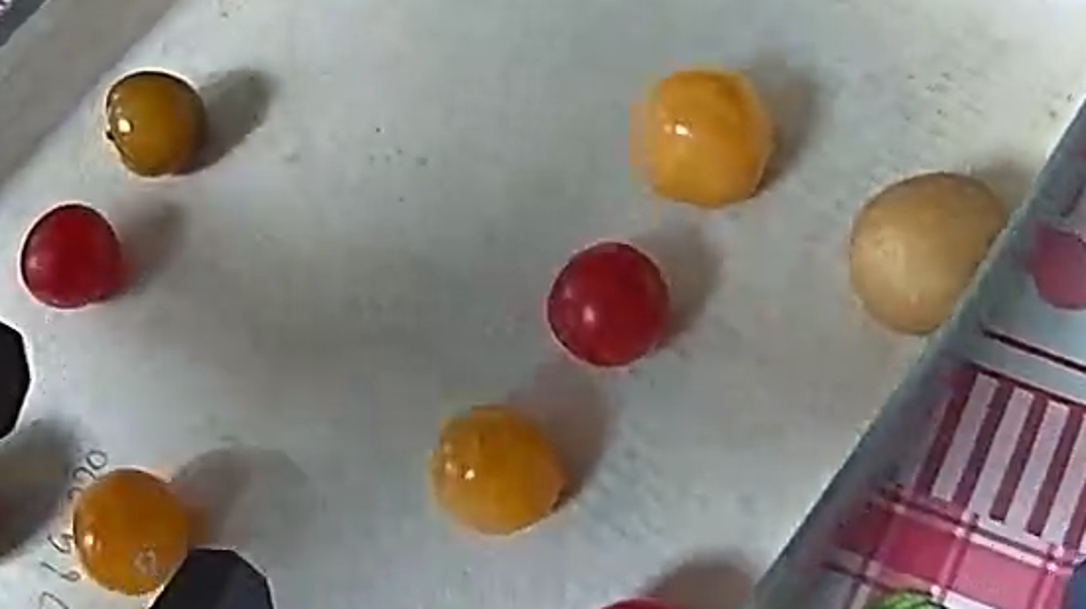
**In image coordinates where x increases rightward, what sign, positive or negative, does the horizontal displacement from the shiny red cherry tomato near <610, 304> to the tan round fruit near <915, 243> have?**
Positive

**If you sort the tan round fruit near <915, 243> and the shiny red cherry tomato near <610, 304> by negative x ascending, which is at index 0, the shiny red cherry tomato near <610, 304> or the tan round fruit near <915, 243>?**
The tan round fruit

